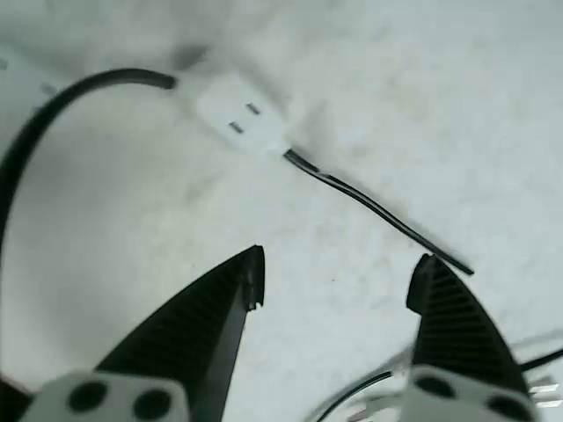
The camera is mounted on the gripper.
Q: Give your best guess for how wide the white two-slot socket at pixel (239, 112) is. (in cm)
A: 3 centimeters
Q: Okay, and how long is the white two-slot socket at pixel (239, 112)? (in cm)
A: 5 centimeters
